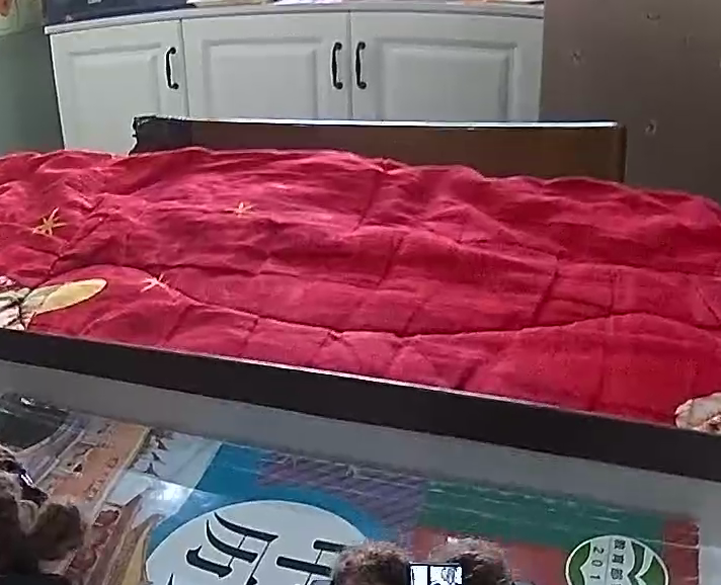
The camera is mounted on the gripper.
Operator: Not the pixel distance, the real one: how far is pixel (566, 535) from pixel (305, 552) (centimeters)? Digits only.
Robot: 7.6
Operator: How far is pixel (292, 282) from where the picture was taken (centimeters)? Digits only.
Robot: 37.8
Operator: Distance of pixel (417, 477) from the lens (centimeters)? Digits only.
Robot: 23.0
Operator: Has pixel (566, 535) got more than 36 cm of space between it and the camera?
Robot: no
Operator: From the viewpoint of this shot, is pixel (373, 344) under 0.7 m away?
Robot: yes
